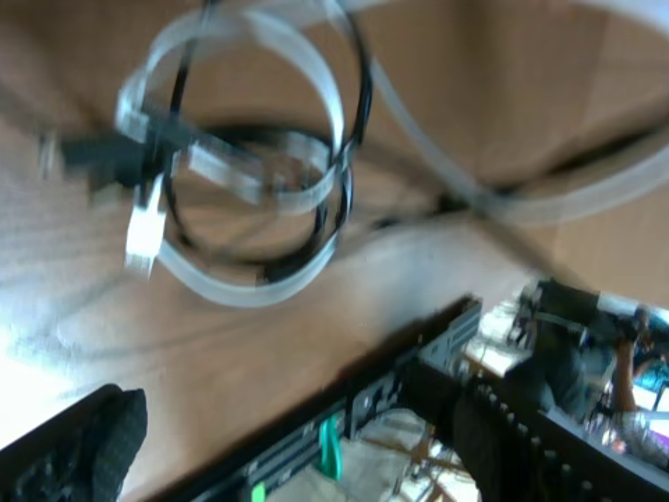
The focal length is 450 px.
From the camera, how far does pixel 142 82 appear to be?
0.244 metres

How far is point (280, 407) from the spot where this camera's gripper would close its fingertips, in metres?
0.350

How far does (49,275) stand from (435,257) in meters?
0.433

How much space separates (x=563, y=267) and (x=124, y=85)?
2.972 ft

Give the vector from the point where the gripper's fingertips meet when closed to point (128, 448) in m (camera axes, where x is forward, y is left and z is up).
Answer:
(0.000, 0.037, -0.009)

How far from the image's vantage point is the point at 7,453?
0.062 m

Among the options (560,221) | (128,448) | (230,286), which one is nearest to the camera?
(128,448)

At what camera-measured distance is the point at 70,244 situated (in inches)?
9.39

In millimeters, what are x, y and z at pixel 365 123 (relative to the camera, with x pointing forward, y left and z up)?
(396, -26, 111)

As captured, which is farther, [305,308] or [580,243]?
[580,243]

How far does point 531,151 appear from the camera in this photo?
27.70 inches

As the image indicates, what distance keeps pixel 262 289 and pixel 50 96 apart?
20.1cm

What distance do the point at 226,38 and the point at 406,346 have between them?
1.346 feet

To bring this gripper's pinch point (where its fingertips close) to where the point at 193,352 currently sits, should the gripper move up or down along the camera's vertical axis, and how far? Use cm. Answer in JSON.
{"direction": "down", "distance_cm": 4.0}

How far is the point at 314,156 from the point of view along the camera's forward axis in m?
0.360

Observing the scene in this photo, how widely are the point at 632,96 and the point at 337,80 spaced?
0.665 m

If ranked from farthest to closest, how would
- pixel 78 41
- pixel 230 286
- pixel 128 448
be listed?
1. pixel 230 286
2. pixel 78 41
3. pixel 128 448

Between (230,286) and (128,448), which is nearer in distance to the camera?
(128,448)

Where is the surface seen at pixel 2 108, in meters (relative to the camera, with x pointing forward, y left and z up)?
(0.198, 0.154, 0.066)

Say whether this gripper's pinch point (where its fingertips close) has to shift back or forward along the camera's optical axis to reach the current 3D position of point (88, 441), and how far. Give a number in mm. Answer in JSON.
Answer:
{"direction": "back", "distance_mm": 17}

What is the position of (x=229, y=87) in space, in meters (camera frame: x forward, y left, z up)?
(0.286, 0.068, 0.105)

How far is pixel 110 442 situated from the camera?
0.087 meters

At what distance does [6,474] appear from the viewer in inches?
2.27

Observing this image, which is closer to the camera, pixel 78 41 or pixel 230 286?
pixel 78 41

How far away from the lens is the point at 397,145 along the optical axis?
0.441m

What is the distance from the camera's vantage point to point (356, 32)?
1.167 feet

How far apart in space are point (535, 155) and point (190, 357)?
61.6cm
